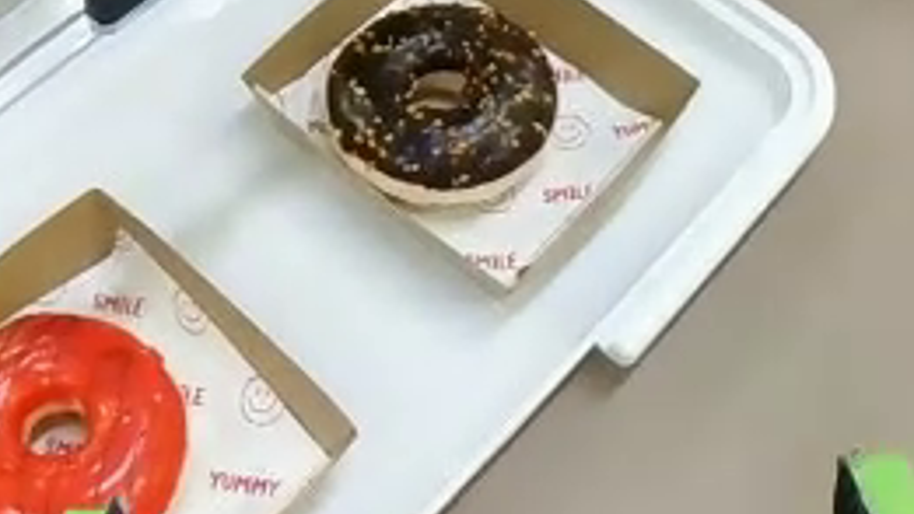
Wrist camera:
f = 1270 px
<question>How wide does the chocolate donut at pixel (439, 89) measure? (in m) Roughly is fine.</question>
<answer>0.09</answer>
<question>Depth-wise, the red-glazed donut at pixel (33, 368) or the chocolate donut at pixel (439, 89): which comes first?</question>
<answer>red-glazed donut</answer>
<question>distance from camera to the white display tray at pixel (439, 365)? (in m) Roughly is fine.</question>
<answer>0.47</answer>
